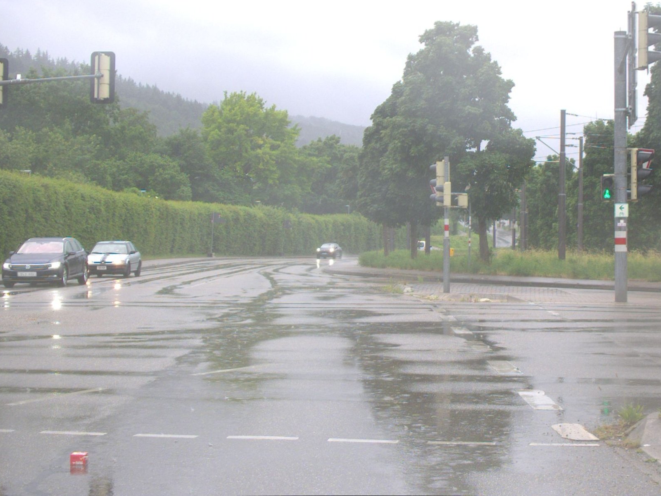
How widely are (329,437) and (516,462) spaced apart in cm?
166

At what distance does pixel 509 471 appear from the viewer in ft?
29.0

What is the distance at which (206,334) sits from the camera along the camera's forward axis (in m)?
20.6

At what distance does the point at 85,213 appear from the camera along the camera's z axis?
69239 mm

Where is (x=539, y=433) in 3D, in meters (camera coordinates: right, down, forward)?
(1.57, 1.38, 10.62)

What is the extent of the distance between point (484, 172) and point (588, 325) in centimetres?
2936

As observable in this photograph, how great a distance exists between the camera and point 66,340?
1922 centimetres

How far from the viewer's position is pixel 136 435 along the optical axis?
1041 cm

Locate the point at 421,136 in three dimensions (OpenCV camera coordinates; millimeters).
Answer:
(3391, -4140, 52898)

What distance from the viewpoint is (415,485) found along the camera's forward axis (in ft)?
27.3

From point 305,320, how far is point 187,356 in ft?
22.7

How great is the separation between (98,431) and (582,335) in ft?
37.4

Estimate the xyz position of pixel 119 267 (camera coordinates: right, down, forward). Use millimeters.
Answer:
(-7747, 700, 52089)

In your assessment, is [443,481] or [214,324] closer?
[443,481]

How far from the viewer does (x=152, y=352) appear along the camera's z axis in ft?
56.9

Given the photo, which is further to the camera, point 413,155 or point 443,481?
point 413,155

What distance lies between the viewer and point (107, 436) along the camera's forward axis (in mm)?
10369

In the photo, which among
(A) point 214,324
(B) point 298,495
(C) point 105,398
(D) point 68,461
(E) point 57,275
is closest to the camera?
(B) point 298,495

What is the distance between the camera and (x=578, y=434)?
10595 millimetres

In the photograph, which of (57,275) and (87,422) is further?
(57,275)

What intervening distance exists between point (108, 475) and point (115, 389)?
4520 millimetres

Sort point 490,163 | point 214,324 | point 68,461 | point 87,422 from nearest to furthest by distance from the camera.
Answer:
point 68,461, point 87,422, point 214,324, point 490,163

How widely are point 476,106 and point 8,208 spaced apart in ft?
60.8
